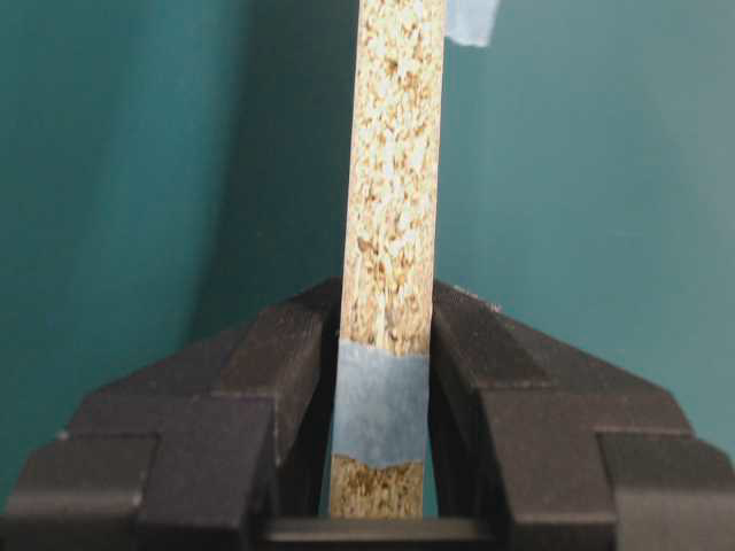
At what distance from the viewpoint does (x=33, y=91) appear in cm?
20.0

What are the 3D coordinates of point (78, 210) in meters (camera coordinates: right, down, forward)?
(-0.073, -0.016, 0.194)

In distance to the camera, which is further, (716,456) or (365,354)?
(365,354)

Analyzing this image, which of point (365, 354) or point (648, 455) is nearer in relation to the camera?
point (648, 455)

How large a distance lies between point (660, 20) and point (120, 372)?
156 millimetres

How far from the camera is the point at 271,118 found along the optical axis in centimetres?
18.5

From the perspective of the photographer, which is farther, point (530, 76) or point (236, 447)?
point (530, 76)

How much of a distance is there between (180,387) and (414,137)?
6.1 centimetres

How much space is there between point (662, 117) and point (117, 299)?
0.140 meters

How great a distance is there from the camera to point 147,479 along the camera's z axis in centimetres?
7.1

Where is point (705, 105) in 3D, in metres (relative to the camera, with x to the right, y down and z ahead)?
(0.079, -0.038, 0.164)

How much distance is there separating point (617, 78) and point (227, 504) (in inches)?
5.55

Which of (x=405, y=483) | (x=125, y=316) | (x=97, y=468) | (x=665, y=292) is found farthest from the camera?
(x=125, y=316)

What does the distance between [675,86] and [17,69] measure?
171 millimetres

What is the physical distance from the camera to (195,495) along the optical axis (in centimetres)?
7.0

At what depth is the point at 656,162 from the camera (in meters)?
0.166

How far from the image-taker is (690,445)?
0.074m

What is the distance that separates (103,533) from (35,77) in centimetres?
16.6

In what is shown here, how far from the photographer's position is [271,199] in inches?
7.23

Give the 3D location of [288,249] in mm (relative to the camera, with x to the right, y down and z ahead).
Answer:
(-16, -5, 182)

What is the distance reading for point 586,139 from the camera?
17.0 cm

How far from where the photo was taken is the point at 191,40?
0.192 m

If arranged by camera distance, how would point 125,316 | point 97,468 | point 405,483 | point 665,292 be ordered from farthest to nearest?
1. point 125,316
2. point 665,292
3. point 405,483
4. point 97,468
